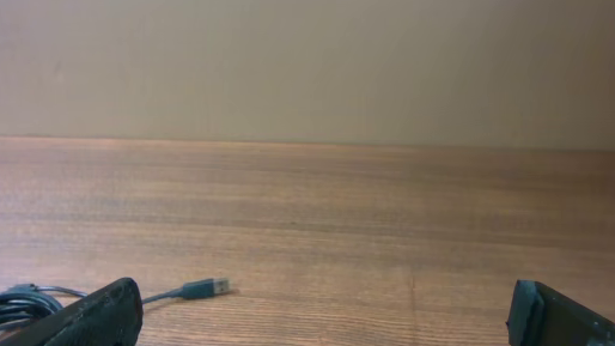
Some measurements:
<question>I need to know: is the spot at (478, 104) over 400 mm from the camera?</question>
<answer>yep</answer>
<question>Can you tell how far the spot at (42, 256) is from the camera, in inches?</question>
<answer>roughly 15.9 in</answer>
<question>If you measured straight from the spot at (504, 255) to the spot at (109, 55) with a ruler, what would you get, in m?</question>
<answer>roughly 0.610 m</answer>
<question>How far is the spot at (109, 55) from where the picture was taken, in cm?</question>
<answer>roughly 60.6 cm</answer>
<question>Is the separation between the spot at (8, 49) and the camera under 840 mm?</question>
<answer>yep</answer>
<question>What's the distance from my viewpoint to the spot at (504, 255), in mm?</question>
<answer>roughly 380 mm</answer>
